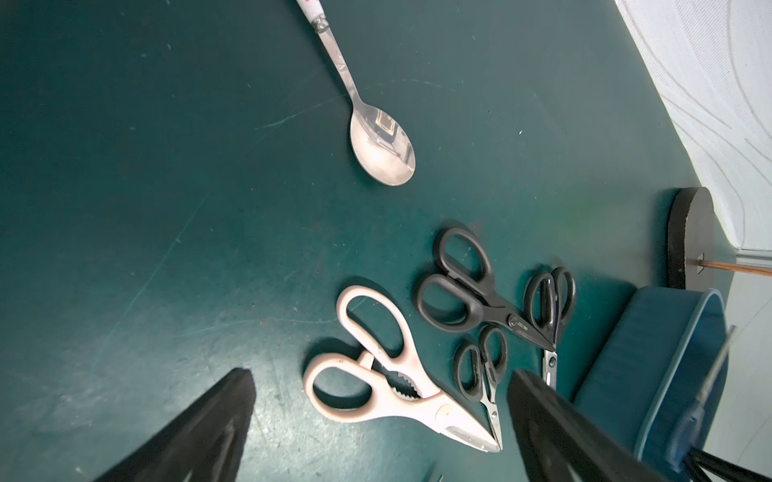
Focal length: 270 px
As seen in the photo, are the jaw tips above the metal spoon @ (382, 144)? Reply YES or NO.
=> NO
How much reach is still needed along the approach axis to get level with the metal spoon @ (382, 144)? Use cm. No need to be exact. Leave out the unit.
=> 10
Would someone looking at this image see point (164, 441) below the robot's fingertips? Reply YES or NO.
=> YES
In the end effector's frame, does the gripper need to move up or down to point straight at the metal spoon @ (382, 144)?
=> up
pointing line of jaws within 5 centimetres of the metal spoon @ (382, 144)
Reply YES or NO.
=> NO
